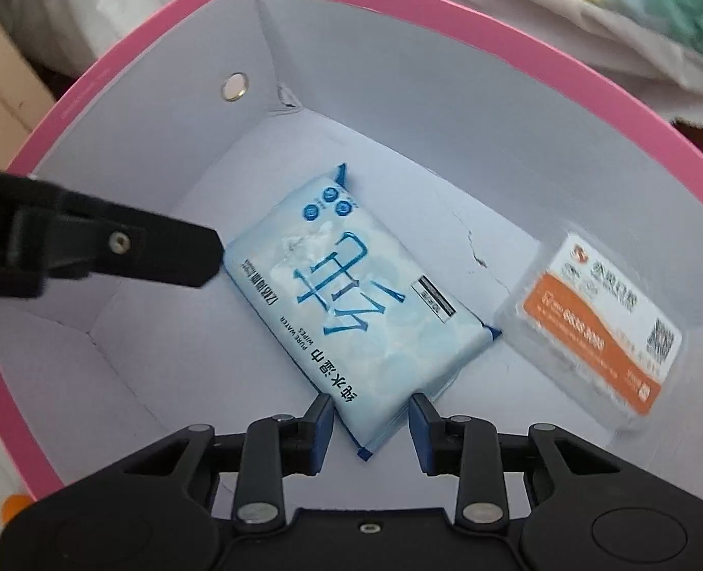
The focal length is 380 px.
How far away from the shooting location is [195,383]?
19.2cm

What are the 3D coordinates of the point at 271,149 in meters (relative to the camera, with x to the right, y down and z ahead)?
(-0.052, -0.088, 0.232)

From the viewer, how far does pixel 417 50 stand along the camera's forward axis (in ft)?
0.495

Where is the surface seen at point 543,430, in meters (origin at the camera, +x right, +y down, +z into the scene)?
(0.049, 0.036, 0.082)

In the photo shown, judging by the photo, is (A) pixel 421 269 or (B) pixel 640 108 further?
(A) pixel 421 269

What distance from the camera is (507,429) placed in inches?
6.66

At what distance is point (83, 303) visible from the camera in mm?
199

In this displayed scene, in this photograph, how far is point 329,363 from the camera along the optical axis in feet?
0.558

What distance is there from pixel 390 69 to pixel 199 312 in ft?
0.550

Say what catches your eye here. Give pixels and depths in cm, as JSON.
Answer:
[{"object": "pack", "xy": [354, 300], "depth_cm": 17.6}, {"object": "case", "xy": [605, 326], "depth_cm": 14.9}]

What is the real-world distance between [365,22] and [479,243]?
13.1 centimetres

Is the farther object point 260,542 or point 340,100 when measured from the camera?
point 340,100

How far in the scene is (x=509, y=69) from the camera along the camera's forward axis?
0.128 meters

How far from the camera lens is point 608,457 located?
64 millimetres

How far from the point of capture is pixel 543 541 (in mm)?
43

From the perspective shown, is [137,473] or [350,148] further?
[350,148]

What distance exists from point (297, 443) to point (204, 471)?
0.089 ft

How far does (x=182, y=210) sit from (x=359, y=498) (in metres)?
0.202
